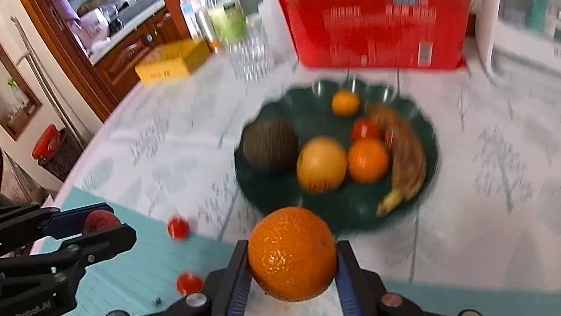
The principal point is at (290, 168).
[request] Please provide the camera-relative position of the dark avocado as an (x, y, z) triple in centimeters, using the convention x right, y up, z backward.
[reply] (-2.4, 3.4, -28.8)
